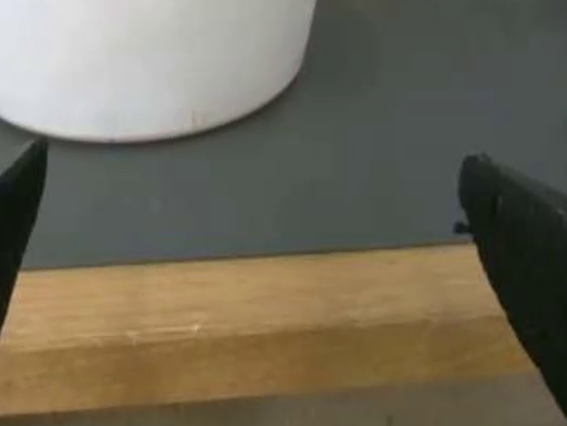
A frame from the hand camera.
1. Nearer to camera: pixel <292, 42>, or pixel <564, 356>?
I'd say pixel <564, 356>.
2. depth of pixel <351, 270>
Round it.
Pixel <351, 270> sits about 7 inches away.
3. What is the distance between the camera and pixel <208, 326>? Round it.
Maybe 7 inches.
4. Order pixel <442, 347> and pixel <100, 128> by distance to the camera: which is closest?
Pixel <442, 347>, I think.
